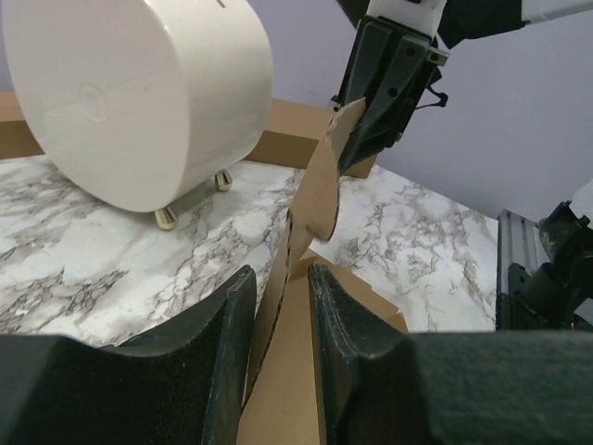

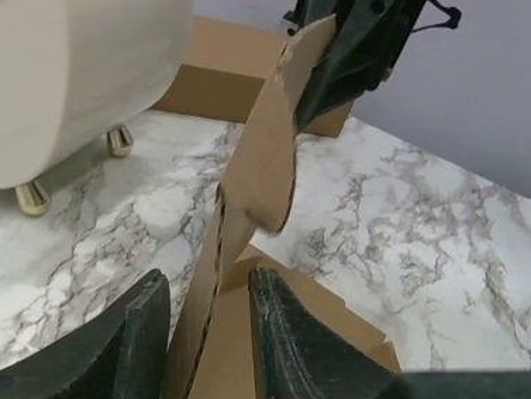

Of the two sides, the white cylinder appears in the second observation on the left.
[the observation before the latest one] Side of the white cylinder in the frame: left.
